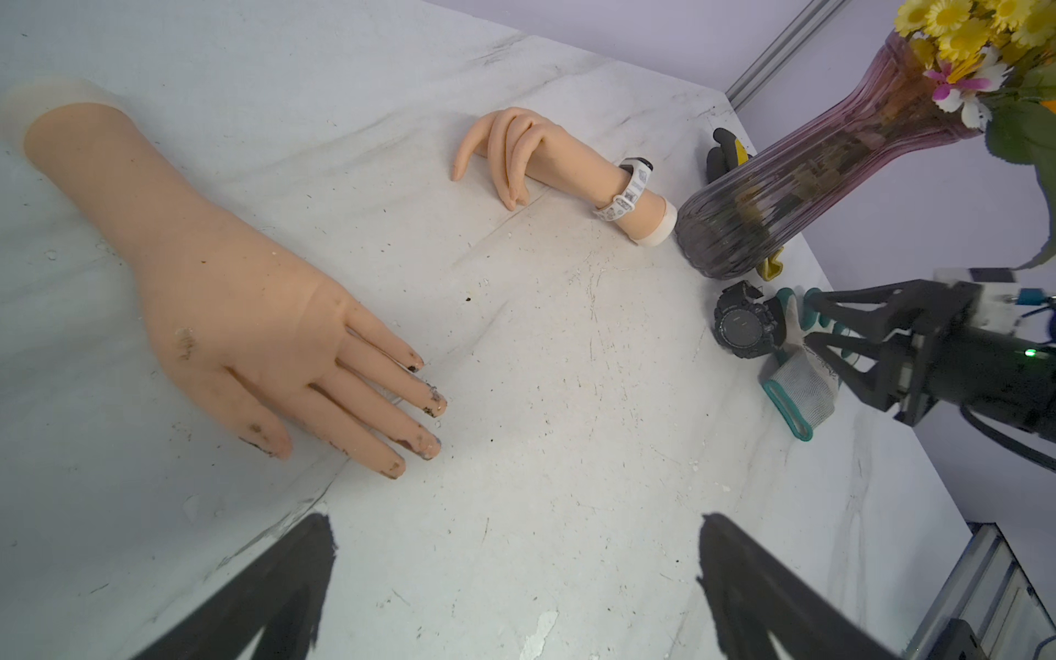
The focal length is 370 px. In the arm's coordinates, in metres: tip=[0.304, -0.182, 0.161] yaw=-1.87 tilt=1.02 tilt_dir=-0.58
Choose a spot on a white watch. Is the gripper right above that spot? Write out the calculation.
White watch: at (633, 191)
Spot straight below the gripper: (413, 537)
Error right in the image ≈ 0.144 m
Error up in the image ≈ 0.249 m
Image right, in the arm's axes = (cos(yaw), sin(yaw)) = (cos(-1.87), sin(-1.87)) = (-0.295, -0.956)
Image up, in the arm's axes = (-sin(yaw), cos(yaw)) = (0.956, -0.295)
Move = error right · image right + error up · image up = 0.144 · (-0.295, -0.956) + 0.249 · (0.956, -0.295) = (0.196, -0.211) m
Goal = tip + move = (0.304, -0.182) + (0.196, -0.211) = (0.500, -0.393) m
Distance to move = √(0.196² + (-0.211)²) = 0.288 m
Lined up (within 0.02 m)? 0.288 ≥ 0.02, so no
